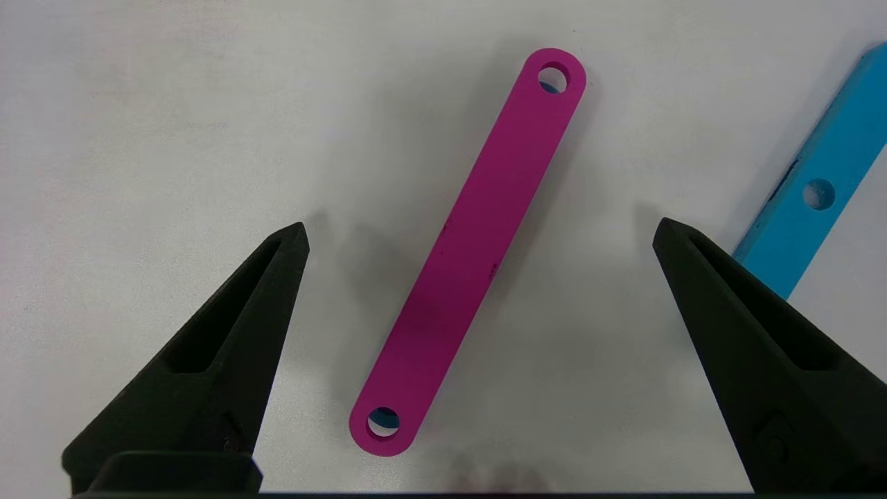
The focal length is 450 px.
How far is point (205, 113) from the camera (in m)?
0.142
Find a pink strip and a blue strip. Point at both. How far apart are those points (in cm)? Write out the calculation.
Pink strip: pixel (457, 274), depth ≈ 13.2 cm
Blue strip: pixel (833, 161), depth ≈ 14.1 cm
Offset across the image ≈ 12.4 cm
Depth offset = 14.1 − 13.2 = 0.9 cm
Total distance = √(offset across the image² + depth offset²) = √(12.4² + 0.9²) = 12.4 cm
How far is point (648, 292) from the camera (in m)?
0.145
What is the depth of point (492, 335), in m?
0.142
